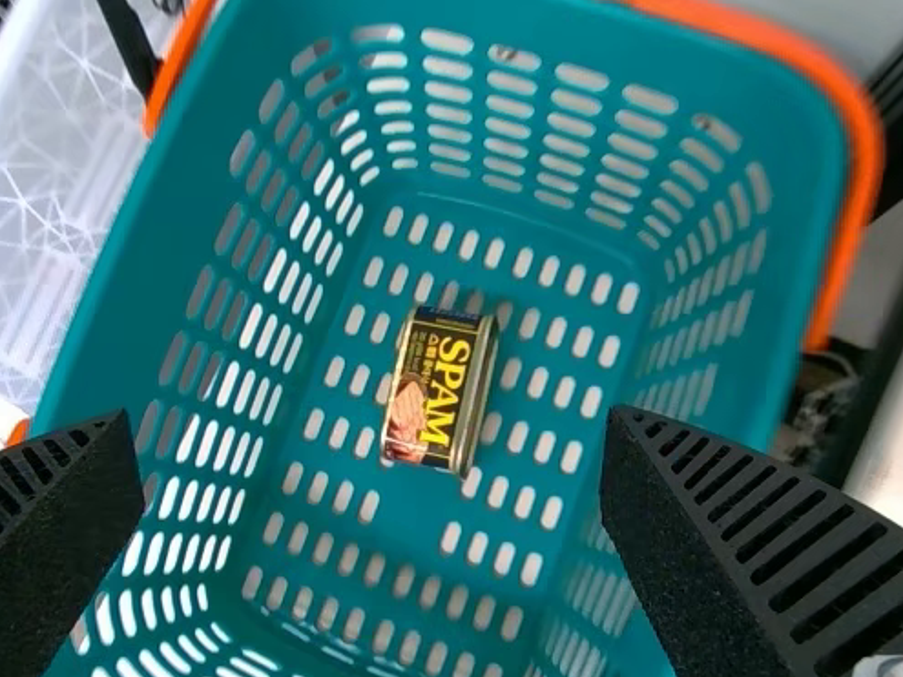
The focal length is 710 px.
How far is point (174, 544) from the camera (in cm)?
38.6
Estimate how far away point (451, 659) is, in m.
0.443
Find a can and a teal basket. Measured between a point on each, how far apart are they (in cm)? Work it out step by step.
Can: pixel (442, 376), depth: about 41.6 cm
Teal basket: pixel (345, 657), depth: about 44.7 cm
Difference across the image: about 18.5 cm
Depth difference = 44.7 - 41.6 = 3.1 cm
Straight-line distance = sqrt(difference across the image^2 + depth difference^2) = sqrt(18.5^2 + 3.1^2) = 18.8 cm
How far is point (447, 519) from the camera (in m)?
0.456
